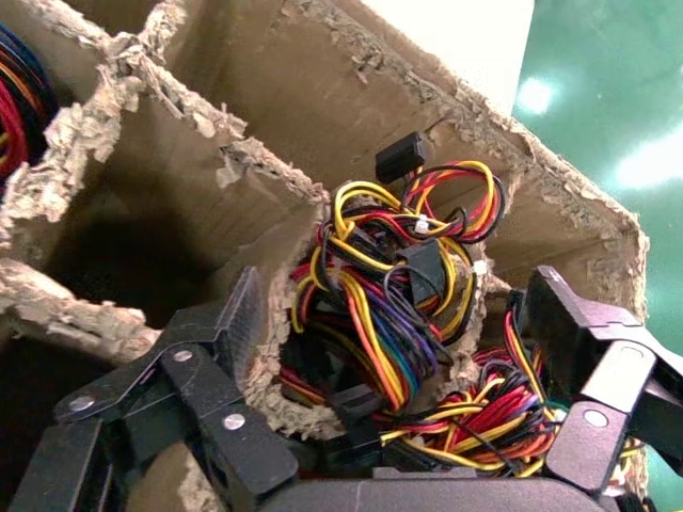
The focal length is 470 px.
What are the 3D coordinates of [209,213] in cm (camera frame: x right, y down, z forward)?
(-7.1, -2.3, 25.4)

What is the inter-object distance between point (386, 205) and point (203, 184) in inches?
3.54

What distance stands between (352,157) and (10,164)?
17.7cm

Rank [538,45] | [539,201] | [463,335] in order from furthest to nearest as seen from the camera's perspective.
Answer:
[538,45] > [539,201] > [463,335]

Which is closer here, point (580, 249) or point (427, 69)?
point (427, 69)

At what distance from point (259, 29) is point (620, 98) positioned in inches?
100.40

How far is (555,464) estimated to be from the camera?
0.235 feet

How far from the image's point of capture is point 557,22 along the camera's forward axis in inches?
84.22

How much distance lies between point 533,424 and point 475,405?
2.8 cm

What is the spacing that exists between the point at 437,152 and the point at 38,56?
19.3 centimetres

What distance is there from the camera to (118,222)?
30.8 cm

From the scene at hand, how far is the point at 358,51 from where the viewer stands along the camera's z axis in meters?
0.231

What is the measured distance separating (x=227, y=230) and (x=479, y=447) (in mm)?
173

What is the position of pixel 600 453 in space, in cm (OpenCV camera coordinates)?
(4.2, 3.2, 7.3)

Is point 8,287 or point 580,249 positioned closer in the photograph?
point 8,287

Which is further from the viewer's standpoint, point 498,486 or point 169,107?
point 169,107

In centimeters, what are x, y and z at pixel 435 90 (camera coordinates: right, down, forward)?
(4.9, -8.6, 23.9)

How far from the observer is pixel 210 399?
90mm

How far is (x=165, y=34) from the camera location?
0.601 feet

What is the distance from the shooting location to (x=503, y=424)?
203mm

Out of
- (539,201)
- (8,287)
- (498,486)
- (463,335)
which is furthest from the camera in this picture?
(539,201)

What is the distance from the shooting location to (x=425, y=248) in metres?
0.198

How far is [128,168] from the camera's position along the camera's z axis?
0.235 m
